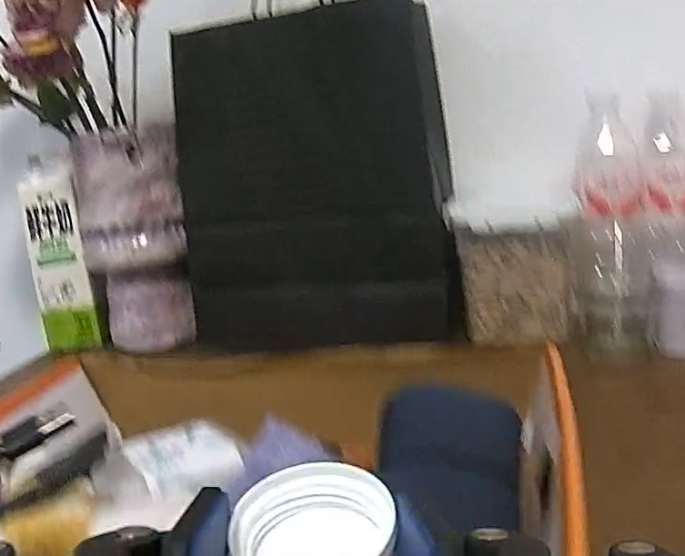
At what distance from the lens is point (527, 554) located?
87mm

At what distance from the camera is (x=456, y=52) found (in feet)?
2.142

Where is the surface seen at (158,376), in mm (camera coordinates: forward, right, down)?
(452, -127, 67)

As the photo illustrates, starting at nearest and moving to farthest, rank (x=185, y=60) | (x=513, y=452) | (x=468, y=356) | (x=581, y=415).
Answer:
(x=513, y=452) < (x=468, y=356) < (x=581, y=415) < (x=185, y=60)

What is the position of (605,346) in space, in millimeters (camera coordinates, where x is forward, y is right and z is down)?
(545, 224, 55)

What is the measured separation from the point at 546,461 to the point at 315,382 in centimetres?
16.5

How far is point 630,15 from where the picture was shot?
23.34 inches

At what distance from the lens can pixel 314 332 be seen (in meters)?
0.638

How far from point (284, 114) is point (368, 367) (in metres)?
0.294

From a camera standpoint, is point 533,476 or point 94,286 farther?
point 94,286

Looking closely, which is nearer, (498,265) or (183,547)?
(183,547)

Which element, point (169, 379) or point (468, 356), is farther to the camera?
point (169, 379)

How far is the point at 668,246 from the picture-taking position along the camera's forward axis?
1.851 feet

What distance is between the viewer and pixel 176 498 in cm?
30.9

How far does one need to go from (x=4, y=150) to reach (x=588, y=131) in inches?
28.90

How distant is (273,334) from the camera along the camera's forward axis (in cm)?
65.1

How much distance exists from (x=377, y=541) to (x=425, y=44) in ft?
1.779

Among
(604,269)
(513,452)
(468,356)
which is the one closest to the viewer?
(513,452)

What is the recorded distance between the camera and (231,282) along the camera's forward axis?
0.657 m

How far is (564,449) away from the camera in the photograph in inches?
10.42

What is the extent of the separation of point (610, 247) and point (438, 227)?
153 mm

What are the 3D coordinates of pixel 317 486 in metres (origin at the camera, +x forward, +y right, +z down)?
(0.135, -0.005, 0.043)

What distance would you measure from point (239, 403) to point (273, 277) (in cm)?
22.0
